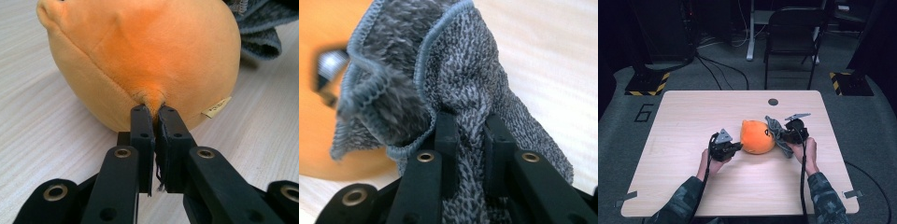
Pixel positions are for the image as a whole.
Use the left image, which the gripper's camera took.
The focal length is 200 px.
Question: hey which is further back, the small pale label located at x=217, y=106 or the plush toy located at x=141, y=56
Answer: the small pale label

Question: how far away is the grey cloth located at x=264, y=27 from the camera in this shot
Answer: 8.2 in

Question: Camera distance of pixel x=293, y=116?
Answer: 8.2 in

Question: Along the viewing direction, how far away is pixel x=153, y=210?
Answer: 5.4 in

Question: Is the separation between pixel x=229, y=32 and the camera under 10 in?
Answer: yes

